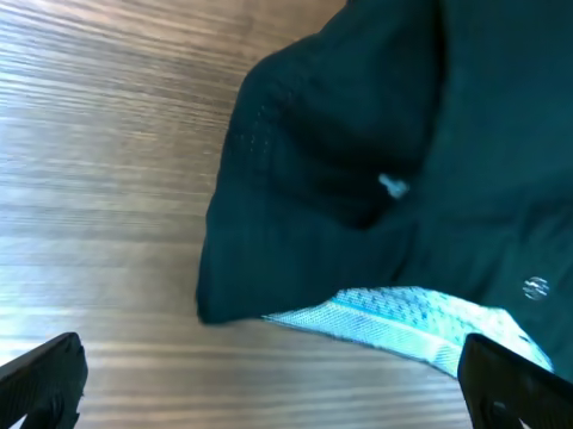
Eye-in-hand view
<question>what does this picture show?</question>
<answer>A close, slightly blurry view of dark fabric with a pale blue patterned strip on a wooden surface, with black gripper tips at the bottom.</answer>
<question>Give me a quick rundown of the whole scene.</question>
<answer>A dark, crumpled piece of fabric, probably a garment, lies on a brown wood-grain surface. A pale blue patterned strip shows along its lower edge, and there's a small round shiny fastener on the right. Two black gripper fingertips poke in at the bottom corners.</answer>
<question>What distance is the point at [417, 322] from the camera at (centimetres)? Round it.</question>
<answer>24</answer>
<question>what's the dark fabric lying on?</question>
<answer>The dark fabric is on a brown wood-grain surface.</answer>
